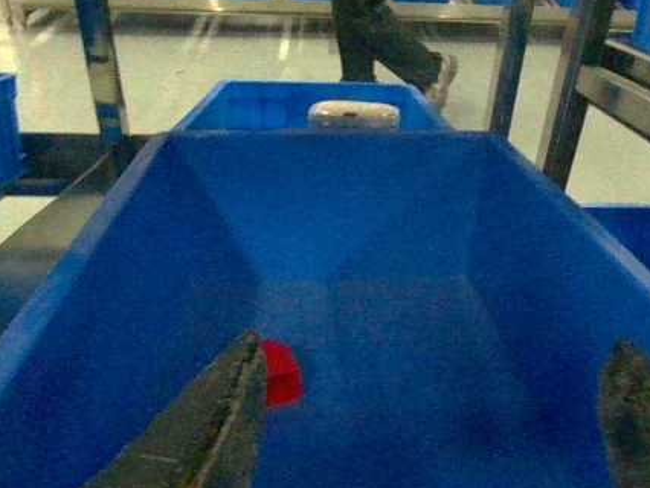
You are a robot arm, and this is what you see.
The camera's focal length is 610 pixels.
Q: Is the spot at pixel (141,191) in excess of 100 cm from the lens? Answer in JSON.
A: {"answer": false}
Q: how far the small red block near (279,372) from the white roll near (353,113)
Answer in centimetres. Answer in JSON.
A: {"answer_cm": 48.0}
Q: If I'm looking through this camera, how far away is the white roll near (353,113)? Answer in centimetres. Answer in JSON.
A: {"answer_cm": 87.2}
